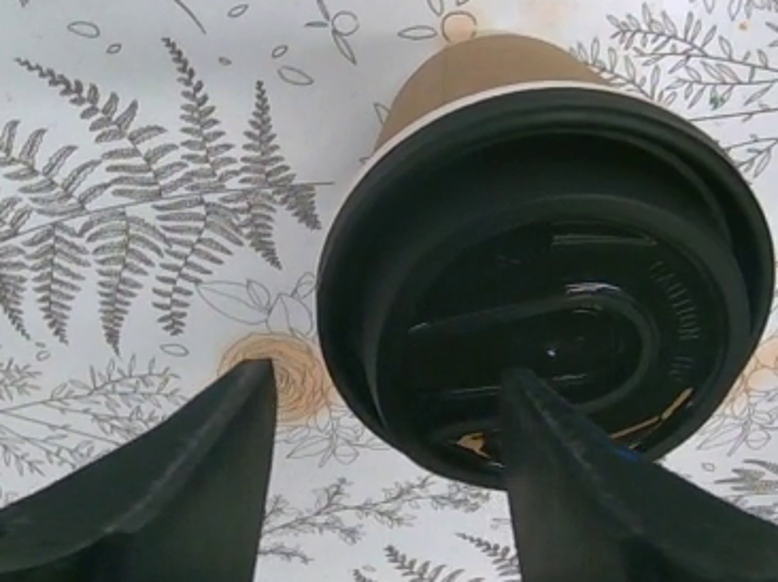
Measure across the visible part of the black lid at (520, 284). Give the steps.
Physical size ≈ 7.8 cm
Endpoints: (319, 323), (768, 238)
Apparent size = √((768 - 319)² + (323 - 238)²) = 457 px
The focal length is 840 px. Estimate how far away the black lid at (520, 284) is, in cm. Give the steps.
Distance from the camera = focal length · physical size / apparent size = 840 · 7.8 / 457 = 14.3 cm
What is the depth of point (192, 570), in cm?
9.2
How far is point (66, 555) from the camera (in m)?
0.064
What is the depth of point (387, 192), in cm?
13.8
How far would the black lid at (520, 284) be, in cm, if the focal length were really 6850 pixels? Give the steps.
Distance from the camera = focal length · physical size / apparent size = 6850 · 7.8 / 457 = 116.9 cm
